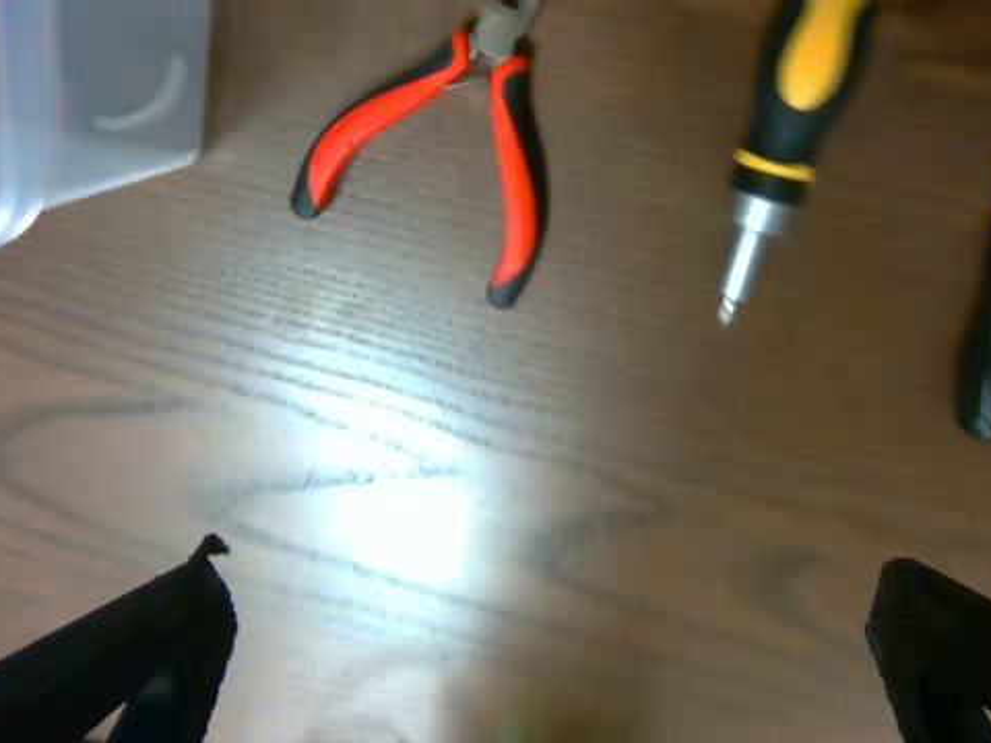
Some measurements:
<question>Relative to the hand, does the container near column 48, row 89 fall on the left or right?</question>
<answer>left</answer>
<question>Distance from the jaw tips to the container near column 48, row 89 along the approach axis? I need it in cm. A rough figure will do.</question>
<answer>8</answer>
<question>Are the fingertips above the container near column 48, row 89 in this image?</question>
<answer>no</answer>
